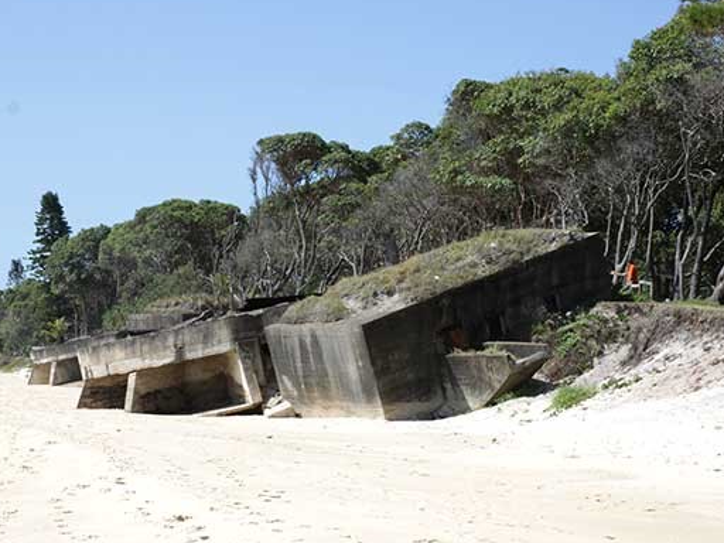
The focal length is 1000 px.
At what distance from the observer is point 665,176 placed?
32624 mm

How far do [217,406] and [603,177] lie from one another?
47.7ft

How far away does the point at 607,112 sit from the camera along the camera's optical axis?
30128 mm

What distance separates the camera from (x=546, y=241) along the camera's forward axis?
20939 mm

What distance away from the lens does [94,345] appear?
111ft

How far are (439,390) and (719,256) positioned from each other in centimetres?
2633

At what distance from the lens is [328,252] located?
5599 centimetres

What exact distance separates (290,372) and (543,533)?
44.8 ft

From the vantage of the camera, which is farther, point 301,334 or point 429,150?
point 429,150

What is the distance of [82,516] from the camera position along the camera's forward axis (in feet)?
33.8

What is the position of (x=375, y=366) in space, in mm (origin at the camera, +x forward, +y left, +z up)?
(18883, -255, -1806)

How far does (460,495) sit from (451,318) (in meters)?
9.05

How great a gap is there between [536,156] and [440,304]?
15.5m

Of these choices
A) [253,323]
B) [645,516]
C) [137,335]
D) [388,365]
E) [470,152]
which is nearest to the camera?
[645,516]

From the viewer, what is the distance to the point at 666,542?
27.5 feet

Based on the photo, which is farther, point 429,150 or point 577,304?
point 429,150

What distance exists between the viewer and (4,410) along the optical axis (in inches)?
1128

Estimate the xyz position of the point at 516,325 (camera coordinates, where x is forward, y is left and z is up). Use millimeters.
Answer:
(20331, -3160, -1111)

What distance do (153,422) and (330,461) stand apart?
34.5ft

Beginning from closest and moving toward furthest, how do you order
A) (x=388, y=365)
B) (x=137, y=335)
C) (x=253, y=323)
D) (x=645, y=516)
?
1. (x=645, y=516)
2. (x=388, y=365)
3. (x=253, y=323)
4. (x=137, y=335)

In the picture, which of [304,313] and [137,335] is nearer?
[304,313]

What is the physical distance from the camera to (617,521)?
9.27m

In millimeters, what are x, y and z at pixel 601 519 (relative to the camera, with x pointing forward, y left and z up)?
(9354, -2251, -2330)
